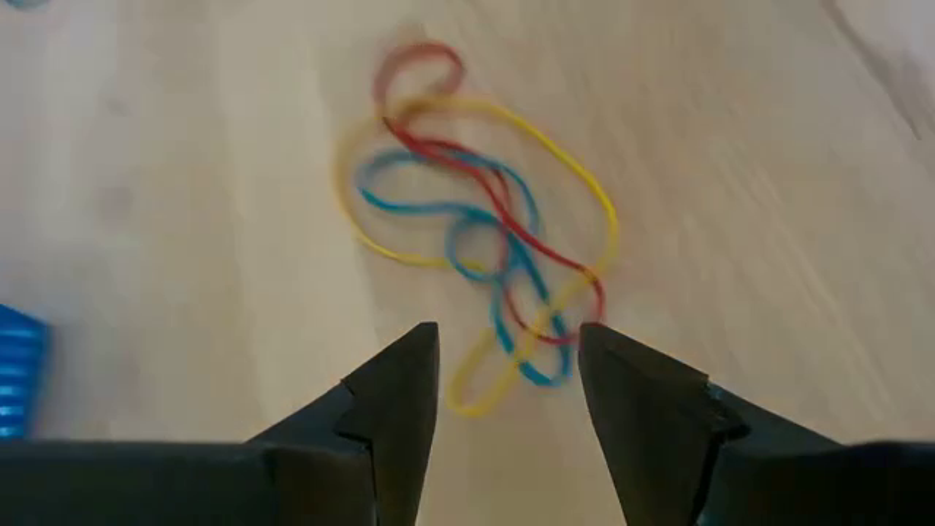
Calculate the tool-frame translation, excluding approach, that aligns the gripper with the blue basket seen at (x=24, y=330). left 7.1 in and down 1.1 in
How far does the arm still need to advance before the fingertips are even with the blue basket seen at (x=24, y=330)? 2.4 in
